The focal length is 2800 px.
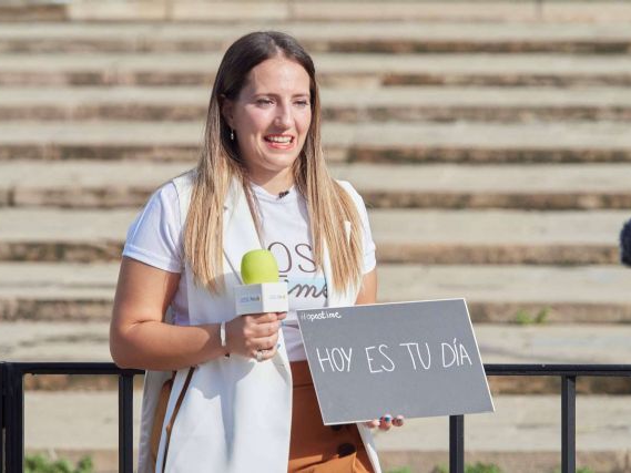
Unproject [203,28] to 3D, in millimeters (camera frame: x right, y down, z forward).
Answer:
(-1035, -1927, 25855)

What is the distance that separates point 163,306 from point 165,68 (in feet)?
55.9

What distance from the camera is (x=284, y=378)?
609cm

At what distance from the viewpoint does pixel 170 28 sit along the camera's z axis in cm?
2564

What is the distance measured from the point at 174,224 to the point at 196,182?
0.18 m

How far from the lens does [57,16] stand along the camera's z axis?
26584 millimetres

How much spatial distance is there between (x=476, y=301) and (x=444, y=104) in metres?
5.15

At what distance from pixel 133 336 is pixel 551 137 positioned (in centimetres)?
1496

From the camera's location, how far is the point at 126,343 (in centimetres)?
606

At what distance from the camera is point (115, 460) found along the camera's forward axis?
542 inches

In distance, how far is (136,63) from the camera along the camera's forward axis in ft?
76.8

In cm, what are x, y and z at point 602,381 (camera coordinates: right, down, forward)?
(155, 78, 1508)

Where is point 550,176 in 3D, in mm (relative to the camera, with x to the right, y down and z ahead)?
(1665, -424, 19820)

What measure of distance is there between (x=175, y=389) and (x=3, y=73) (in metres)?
17.2

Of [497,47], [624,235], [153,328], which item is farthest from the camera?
[497,47]

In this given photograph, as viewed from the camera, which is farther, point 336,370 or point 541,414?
point 541,414

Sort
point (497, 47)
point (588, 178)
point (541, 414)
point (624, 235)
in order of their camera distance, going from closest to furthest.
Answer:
1. point (624, 235)
2. point (541, 414)
3. point (588, 178)
4. point (497, 47)

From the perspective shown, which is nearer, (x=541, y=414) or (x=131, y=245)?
(x=131, y=245)

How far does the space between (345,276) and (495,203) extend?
513 inches

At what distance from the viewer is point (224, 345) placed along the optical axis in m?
5.91

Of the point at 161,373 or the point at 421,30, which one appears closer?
the point at 161,373

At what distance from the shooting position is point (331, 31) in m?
24.9

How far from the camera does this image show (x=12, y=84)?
75.5 feet
